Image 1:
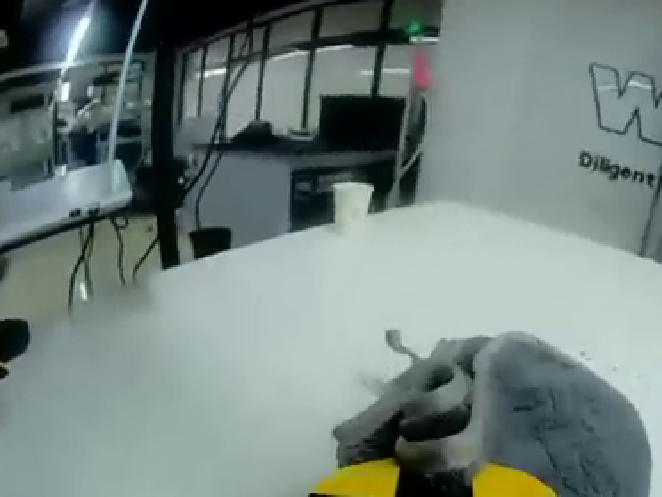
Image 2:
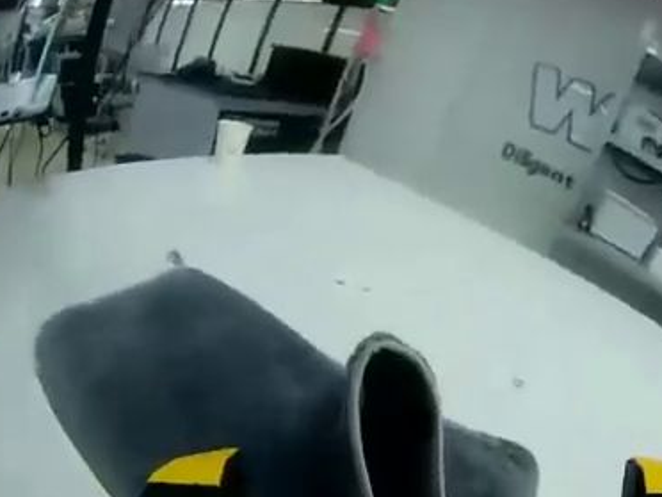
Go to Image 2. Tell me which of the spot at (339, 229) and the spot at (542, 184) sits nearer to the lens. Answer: Weighing the spot at (339, 229) against the spot at (542, 184) for camera distance, the nearer is the spot at (339, 229).
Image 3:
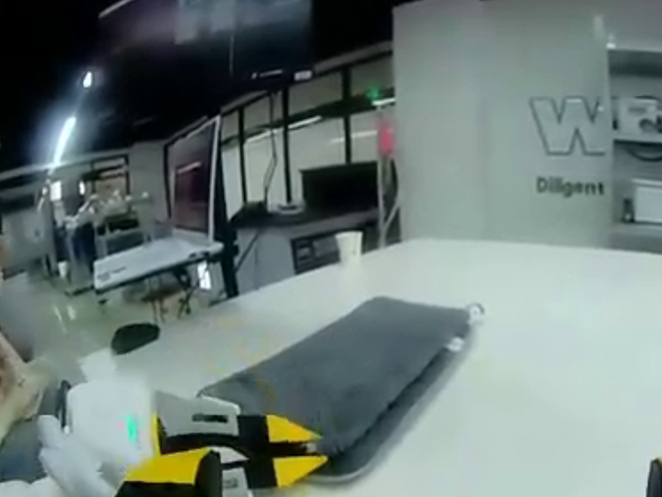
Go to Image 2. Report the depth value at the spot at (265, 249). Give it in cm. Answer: The spot at (265, 249) is at a depth of 47 centimeters.
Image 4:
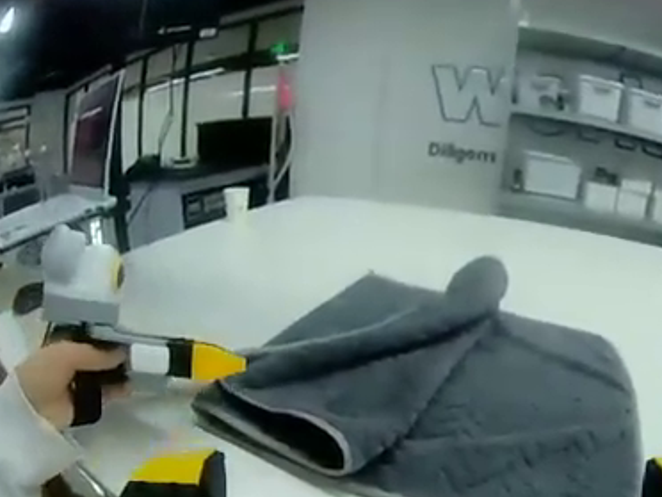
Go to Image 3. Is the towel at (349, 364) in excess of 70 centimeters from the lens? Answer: No.
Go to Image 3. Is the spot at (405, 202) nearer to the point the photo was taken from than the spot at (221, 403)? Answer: No.
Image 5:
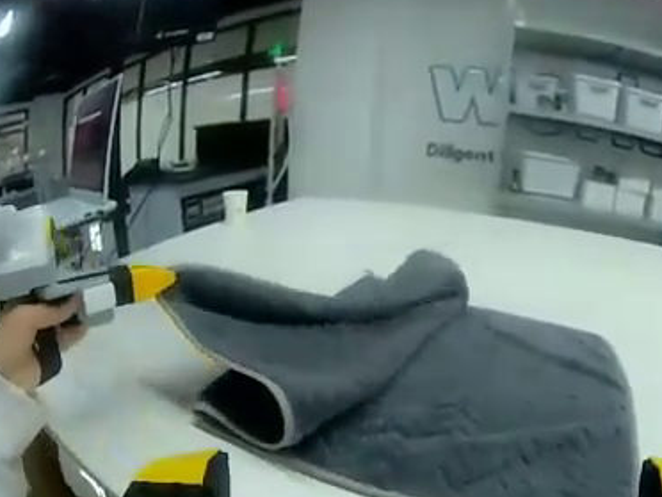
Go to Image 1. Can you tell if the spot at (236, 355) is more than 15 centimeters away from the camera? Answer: Yes.
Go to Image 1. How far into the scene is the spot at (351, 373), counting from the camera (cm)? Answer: The camera is separated from the spot at (351, 373) by 31 centimeters.
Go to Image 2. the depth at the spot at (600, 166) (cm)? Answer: The spot at (600, 166) appears at a camera distance of 193 centimeters.
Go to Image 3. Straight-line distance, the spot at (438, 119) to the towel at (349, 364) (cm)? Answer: The 3D distance between the spot at (438, 119) and the towel at (349, 364) comes to 279 centimeters.
